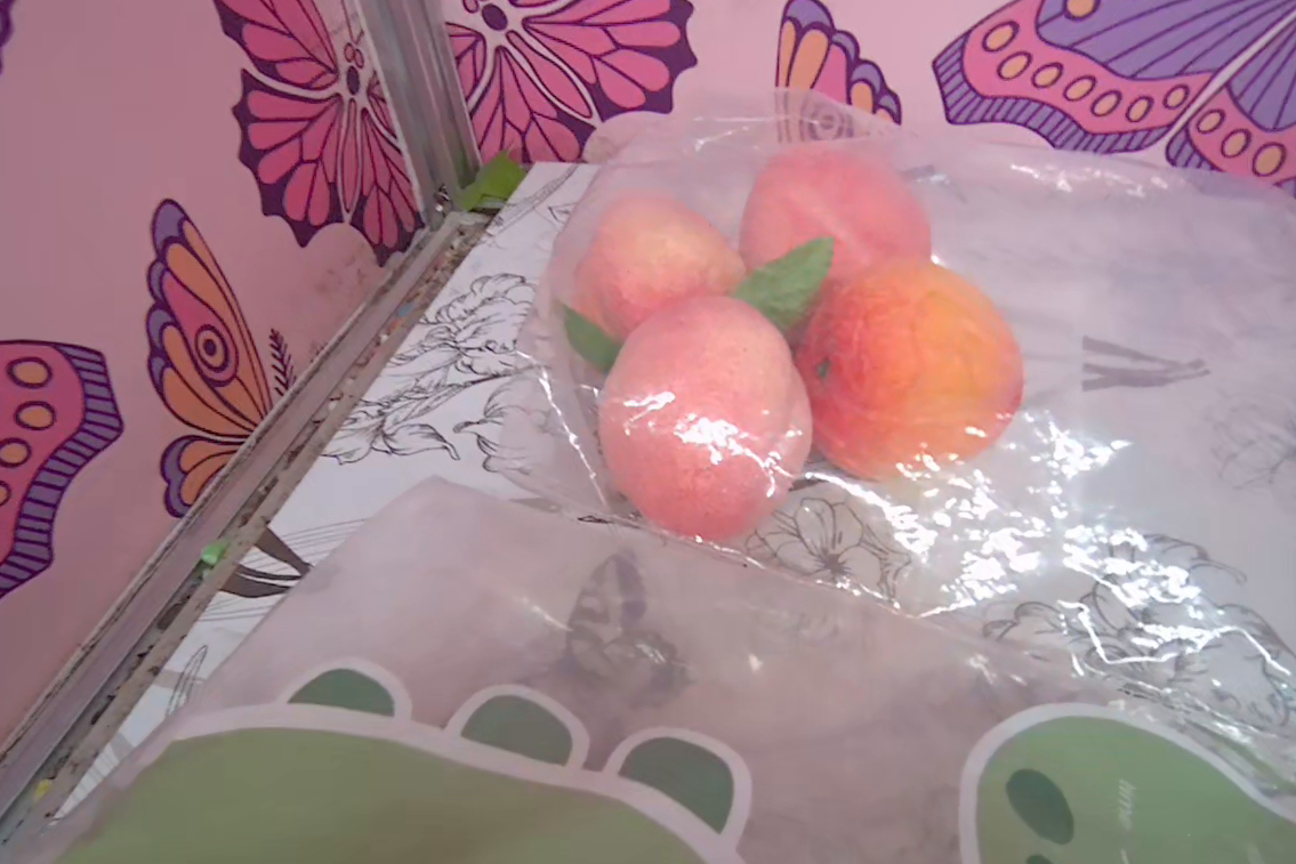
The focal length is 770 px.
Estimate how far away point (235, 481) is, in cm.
34.5
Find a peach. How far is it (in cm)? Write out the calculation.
Position in the image: (701, 406)
Edge pixels: (627, 496), (783, 339)
Size in the image = √((783 − 627)² + (496 − 339)²) = 221 px
Real size ≈ 6.4 cm
Distance = focal length × real size / size in the image = 770 × 6.4 / 221 = 22.3 cm
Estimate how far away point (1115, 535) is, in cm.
25.3
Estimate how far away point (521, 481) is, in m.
0.288
